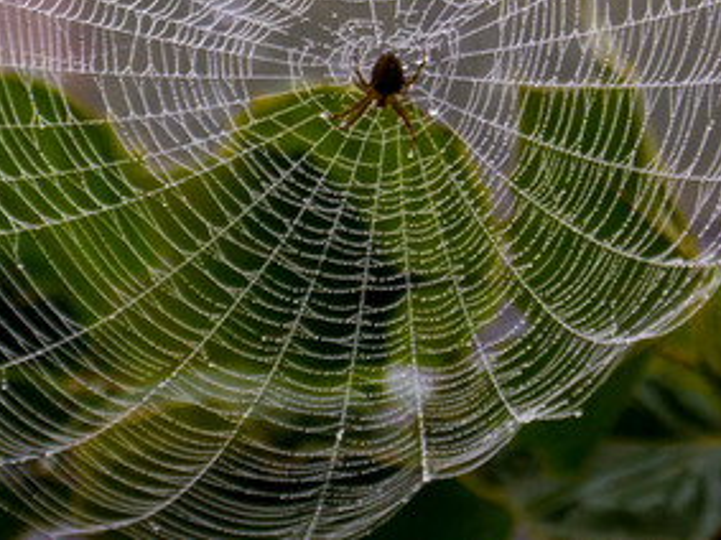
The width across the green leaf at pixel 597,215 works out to 0.044 metres.
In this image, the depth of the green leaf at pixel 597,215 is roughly 0.616 metres.
